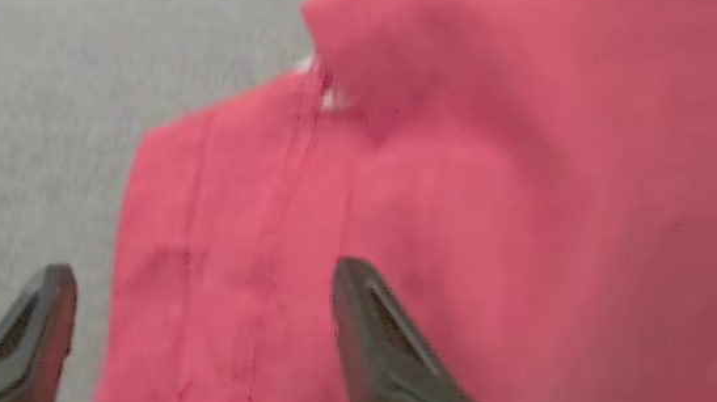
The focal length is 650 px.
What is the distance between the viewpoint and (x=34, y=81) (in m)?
0.217

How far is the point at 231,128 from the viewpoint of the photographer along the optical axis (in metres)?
0.161

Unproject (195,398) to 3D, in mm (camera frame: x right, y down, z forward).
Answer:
(-34, 43, 134)

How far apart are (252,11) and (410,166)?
123 mm

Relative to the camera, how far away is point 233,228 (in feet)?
0.489

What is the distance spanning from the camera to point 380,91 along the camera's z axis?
0.158 meters

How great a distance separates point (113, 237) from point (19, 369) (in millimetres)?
94

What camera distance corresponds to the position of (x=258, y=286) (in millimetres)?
142

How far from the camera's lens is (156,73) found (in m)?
0.217

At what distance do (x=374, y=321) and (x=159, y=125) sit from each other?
130 mm

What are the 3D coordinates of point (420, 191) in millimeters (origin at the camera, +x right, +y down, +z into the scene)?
(12, -2, 143)

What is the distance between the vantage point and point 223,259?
0.483 ft

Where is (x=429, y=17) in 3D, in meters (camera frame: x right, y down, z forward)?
(0.014, -0.040, 0.150)

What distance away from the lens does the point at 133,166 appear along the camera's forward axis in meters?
0.173

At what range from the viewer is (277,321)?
5.42 inches

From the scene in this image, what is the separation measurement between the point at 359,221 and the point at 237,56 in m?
0.103

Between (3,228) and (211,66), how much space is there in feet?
0.292
